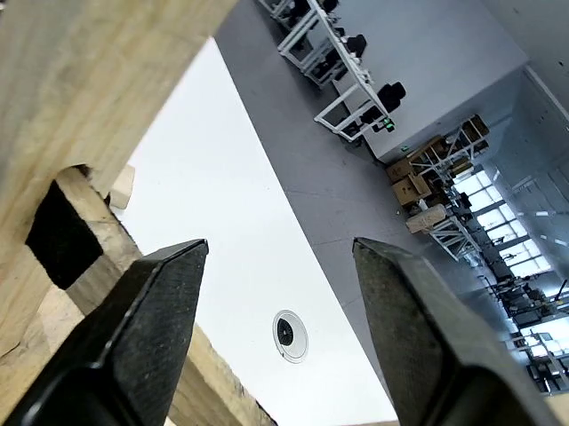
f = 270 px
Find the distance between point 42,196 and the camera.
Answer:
0.071 meters.
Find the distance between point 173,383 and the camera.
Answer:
0.074 meters.
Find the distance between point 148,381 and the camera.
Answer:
0.061 meters.
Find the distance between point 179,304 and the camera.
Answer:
0.075 meters.
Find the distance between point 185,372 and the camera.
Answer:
0.081 meters.
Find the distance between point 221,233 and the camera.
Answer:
0.310 meters.
